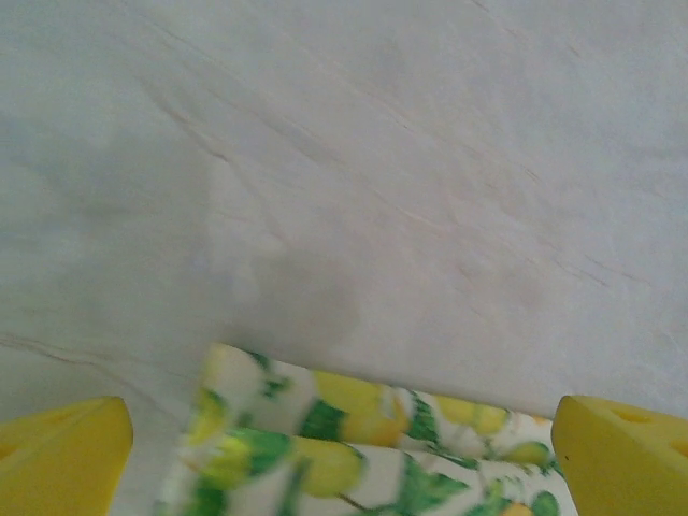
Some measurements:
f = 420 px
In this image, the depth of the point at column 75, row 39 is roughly 9 centimetres.
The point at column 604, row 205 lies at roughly 16 centimetres from the camera.
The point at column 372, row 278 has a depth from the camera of 13 centimetres.
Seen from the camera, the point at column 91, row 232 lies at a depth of 9 centimetres.
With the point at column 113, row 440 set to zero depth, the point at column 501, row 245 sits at 6 centimetres.
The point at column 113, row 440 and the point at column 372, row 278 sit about 8 centimetres from each other.
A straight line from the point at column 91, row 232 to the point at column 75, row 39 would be 4 centimetres long.
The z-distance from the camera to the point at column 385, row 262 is 13 centimetres.
